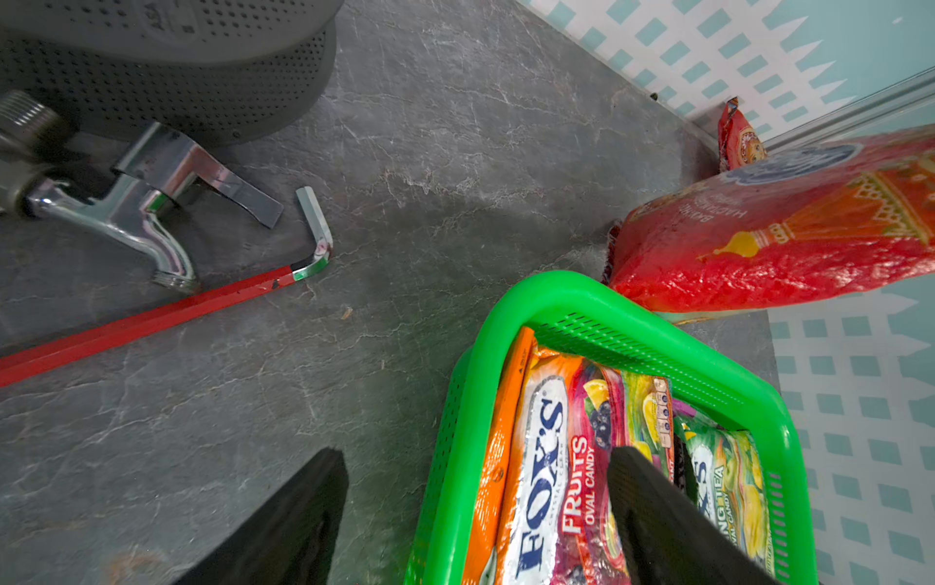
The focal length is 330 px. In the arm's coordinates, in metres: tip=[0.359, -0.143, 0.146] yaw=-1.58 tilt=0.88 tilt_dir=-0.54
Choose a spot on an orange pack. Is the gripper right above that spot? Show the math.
Orange pack: pixel (485, 525)
Going straight down, the gripper lands at: (359, 420)
Error right in the image ≈ 0.039 m
Error up in the image ≈ -0.038 m
Image right, in the arm's axes = (cos(yaw), sin(yaw)) = (cos(-1.58), sin(-1.58)) = (-0.009, -1.000)
Image up, in the arm's axes = (-sin(yaw), cos(yaw)) = (1.000, -0.009)
Move = error right × image right + error up × image up = 0.039 × (-0.009, -1.000) + (-0.038) × (1.000, -0.009) = (-0.038, -0.039) m
Goal = tip + move = (0.359, -0.143) + (-0.038, -0.039) = (0.321, -0.182) m
Distance to move = √((-0.038)² + (-0.039)²) = 0.054 m
Lined up (within 0.02 m)? 0.054 ≥ 0.02, so no
